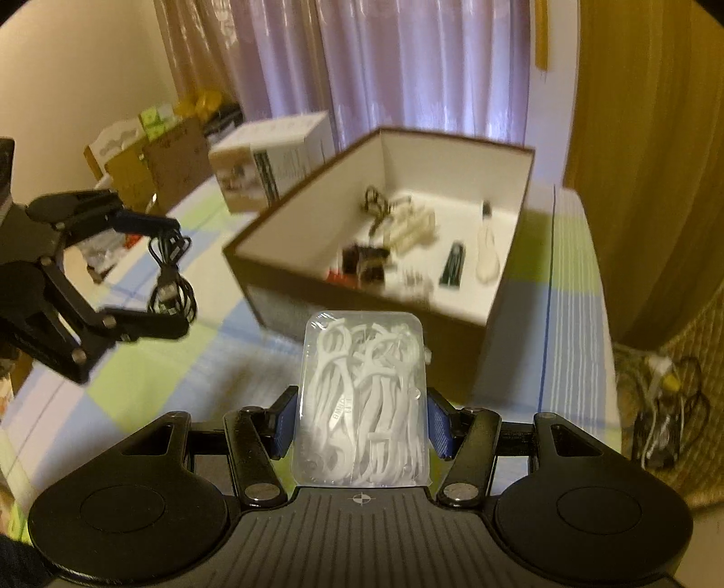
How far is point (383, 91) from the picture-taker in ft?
4.12

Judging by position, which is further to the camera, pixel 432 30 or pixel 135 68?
pixel 135 68

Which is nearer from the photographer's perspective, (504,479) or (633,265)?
(504,479)

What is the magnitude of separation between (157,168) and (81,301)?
125.2 cm

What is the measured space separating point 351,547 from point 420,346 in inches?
4.04

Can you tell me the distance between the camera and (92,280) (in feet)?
3.19

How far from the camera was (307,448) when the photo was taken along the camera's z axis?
0.12 m

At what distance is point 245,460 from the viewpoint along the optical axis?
2.67 inches

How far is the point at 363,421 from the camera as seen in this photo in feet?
0.41

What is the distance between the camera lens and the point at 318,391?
0.13 metres

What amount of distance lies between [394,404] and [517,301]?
297 mm

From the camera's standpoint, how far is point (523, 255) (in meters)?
0.42

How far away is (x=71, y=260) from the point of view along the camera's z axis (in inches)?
43.62

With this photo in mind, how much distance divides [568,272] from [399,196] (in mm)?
297

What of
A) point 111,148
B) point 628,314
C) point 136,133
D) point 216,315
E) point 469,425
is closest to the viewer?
point 469,425

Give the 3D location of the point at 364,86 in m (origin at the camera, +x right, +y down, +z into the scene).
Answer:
(0.013, -1.000, 1.252)

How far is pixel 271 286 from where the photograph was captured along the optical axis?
11.77 inches

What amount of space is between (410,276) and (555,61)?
657 millimetres

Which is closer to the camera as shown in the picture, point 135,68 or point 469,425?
point 469,425

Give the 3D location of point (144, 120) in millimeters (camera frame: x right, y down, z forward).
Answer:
(-1017, -906, 1152)

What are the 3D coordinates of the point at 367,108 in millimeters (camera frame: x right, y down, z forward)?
(29, -917, 1324)

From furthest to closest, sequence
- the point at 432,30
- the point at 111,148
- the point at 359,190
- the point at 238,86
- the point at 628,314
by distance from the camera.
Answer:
1. the point at 238,86
2. the point at 111,148
3. the point at 432,30
4. the point at 628,314
5. the point at 359,190

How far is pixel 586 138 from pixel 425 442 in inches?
23.85
